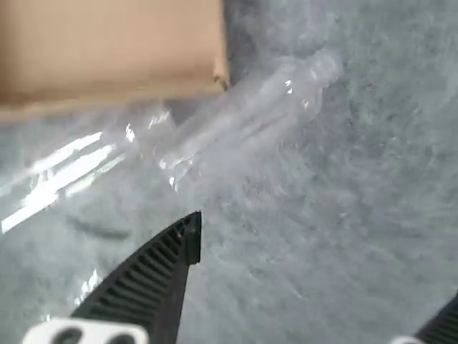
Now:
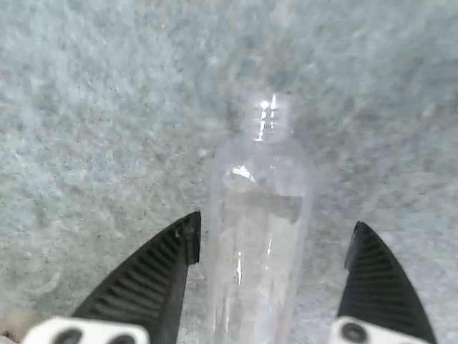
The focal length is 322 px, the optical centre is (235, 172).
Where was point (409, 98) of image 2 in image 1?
out of view
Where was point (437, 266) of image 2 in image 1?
out of view
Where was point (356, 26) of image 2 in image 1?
[415, 103]
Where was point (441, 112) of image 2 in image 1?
out of view
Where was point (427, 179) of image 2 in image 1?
out of view
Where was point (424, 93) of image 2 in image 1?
out of view
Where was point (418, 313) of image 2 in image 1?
on the gripper
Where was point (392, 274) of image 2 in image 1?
on the gripper
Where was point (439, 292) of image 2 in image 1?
out of view
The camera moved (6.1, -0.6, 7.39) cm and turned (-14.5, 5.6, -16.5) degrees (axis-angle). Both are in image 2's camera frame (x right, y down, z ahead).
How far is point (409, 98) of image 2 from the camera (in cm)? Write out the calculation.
In image 1: out of view, so can't triangulate
Estimated depth ≈ 13.6 cm
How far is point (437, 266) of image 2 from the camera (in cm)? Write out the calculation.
In image 1: out of view, so can't triangulate
Estimated depth ≈ 17.2 cm
